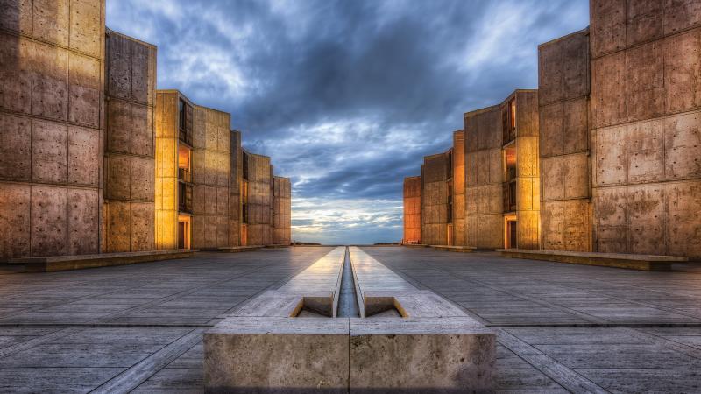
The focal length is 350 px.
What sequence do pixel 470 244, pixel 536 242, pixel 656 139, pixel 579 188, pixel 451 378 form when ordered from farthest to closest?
1. pixel 470 244
2. pixel 536 242
3. pixel 579 188
4. pixel 656 139
5. pixel 451 378

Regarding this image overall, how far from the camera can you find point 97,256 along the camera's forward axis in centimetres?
1223

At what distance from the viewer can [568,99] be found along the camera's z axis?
691 inches

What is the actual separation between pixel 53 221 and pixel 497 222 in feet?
79.2

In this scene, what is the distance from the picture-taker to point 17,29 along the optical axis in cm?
1298

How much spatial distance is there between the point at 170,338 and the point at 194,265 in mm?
10081

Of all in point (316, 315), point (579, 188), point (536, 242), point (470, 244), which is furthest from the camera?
point (470, 244)

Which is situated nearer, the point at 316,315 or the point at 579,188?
the point at 316,315

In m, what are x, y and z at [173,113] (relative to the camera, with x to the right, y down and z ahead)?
(-10.83, -5.13, 21.38)

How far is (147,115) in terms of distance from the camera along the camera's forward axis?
1795cm

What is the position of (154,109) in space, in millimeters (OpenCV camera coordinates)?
(-10241, -4605, 18219)

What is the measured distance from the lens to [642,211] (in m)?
14.2

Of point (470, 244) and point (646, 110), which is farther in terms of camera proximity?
point (470, 244)

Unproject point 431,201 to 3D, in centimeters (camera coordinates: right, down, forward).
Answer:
(810, 48, 3481)

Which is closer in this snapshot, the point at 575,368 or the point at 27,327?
the point at 575,368

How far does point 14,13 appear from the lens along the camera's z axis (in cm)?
1295

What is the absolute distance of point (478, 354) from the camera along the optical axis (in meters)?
2.35

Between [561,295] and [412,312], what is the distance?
188 inches

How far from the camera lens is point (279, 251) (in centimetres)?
2492

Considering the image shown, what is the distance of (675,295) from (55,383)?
9.06 m

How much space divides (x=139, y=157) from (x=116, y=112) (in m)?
2.34

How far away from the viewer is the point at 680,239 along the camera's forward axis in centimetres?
1330

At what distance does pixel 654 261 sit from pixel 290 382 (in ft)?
41.7
